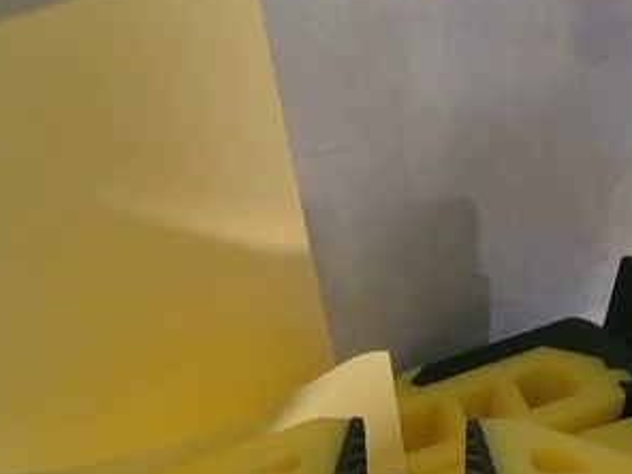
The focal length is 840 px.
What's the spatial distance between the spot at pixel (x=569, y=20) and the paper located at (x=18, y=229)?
12.5 centimetres

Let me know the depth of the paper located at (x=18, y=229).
10.0 centimetres

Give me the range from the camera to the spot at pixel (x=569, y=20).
17.5 centimetres

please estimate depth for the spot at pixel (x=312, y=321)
13.7 centimetres

